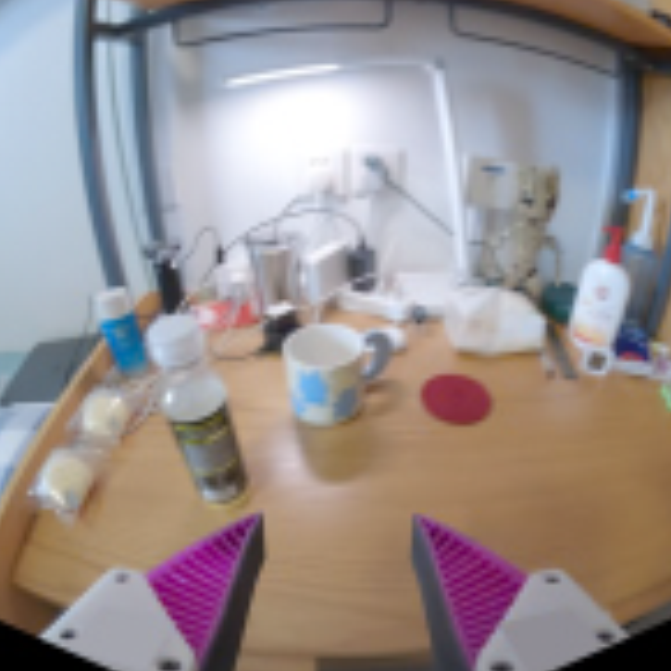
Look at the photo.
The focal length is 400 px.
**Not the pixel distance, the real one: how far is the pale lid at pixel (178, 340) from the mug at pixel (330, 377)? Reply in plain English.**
Taking depth into account, the pale lid at pixel (178, 340) and the mug at pixel (330, 377) are 18.6 cm apart.

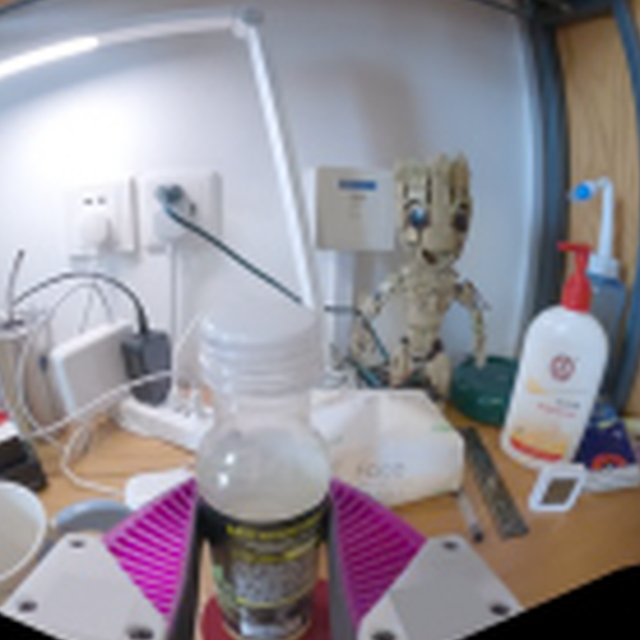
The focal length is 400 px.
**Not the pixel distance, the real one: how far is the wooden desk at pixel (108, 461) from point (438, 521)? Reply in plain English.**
Taking depth into account, the wooden desk at pixel (108, 461) and point (438, 521) are 28.6 cm apart.

